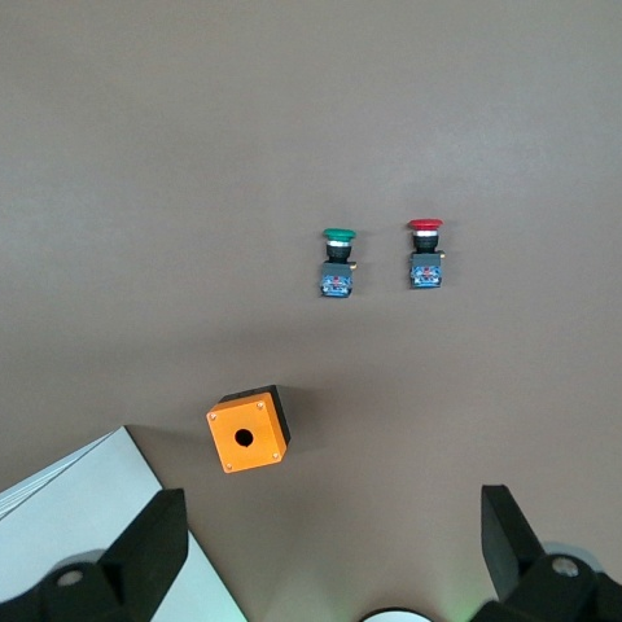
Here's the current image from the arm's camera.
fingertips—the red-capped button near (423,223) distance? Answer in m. 0.448 metres.
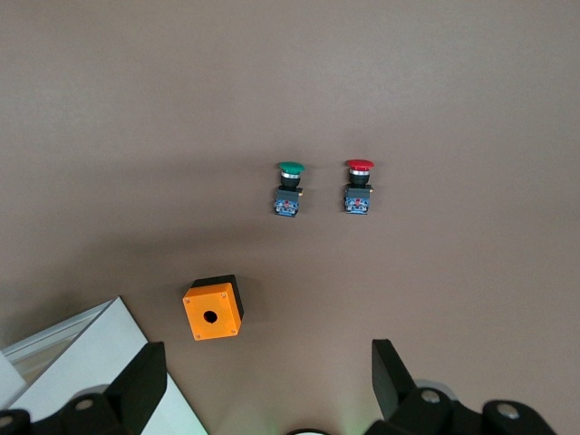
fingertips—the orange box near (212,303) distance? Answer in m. 0.401 metres.
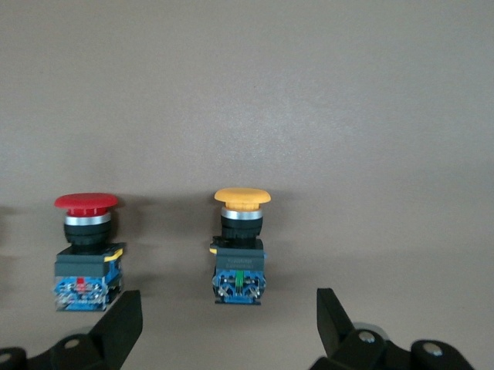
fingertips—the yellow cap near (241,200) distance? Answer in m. 0.064 metres.
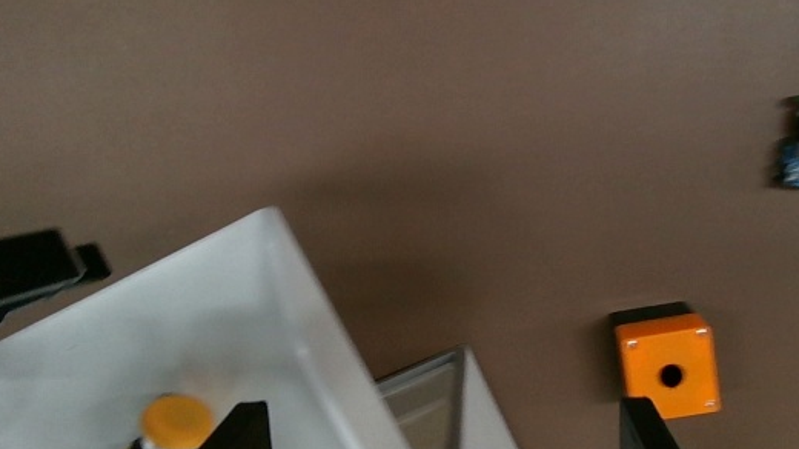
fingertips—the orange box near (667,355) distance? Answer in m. 0.379 metres.
